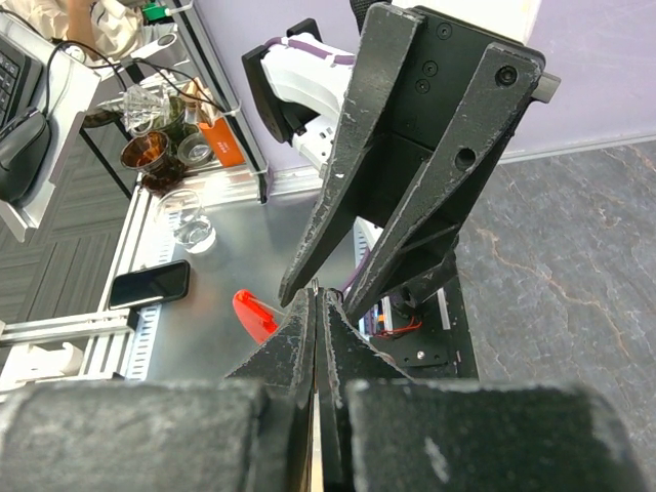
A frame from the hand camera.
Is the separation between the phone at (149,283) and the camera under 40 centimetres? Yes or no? no
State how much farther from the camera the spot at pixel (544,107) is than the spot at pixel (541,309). approx. 13.0 centimetres
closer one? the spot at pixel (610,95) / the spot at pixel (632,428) the spot at pixel (632,428)
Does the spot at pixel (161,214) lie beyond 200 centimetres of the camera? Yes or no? no
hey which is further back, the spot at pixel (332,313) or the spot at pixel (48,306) the spot at pixel (48,306)
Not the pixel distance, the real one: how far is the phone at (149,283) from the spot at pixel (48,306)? approx. 143.4 centimetres
